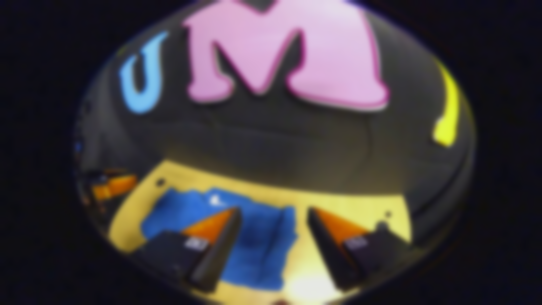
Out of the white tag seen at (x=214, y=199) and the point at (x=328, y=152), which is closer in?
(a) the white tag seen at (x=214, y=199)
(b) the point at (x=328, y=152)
b
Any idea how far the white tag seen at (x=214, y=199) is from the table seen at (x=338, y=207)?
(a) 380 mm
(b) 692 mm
a
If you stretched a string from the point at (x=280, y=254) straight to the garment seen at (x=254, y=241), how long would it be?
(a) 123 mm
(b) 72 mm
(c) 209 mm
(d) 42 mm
b
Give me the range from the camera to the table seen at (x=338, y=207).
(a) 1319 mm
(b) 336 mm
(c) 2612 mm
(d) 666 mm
b
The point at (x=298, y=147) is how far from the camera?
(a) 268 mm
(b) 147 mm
a
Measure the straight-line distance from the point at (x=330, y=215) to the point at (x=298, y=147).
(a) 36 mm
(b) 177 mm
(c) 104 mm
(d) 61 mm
b
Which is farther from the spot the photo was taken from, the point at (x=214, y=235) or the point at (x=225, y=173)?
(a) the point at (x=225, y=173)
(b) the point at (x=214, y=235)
a
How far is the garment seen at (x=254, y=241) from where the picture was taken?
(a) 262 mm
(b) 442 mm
a
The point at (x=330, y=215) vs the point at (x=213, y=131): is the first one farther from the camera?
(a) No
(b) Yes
a
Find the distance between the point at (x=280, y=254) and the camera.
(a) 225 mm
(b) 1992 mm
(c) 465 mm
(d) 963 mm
a
